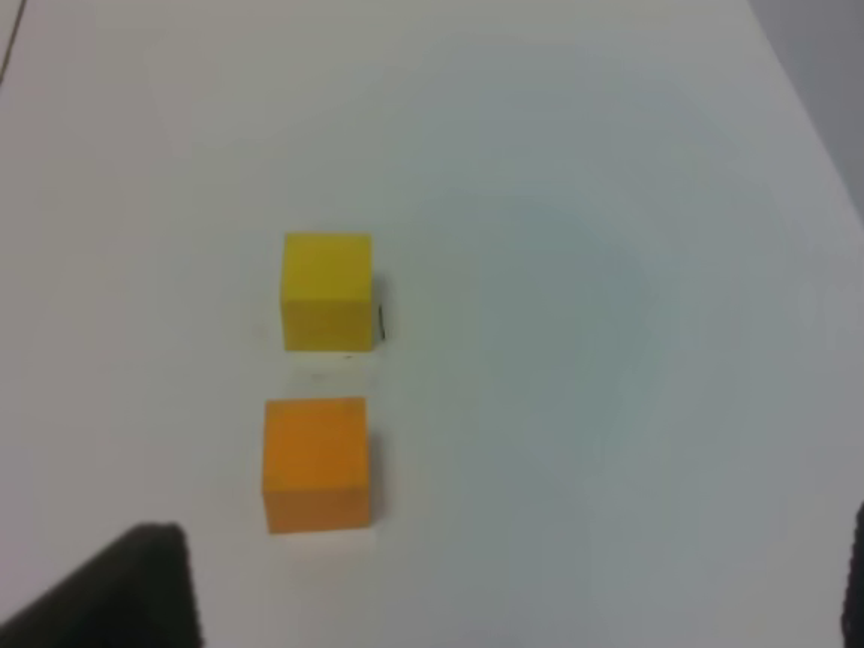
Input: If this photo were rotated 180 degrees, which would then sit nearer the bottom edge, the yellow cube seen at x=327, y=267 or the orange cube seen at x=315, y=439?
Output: The yellow cube.
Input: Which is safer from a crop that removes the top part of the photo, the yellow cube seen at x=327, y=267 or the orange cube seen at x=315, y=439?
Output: The orange cube.
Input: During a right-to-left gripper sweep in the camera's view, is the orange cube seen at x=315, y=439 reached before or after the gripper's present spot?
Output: After.
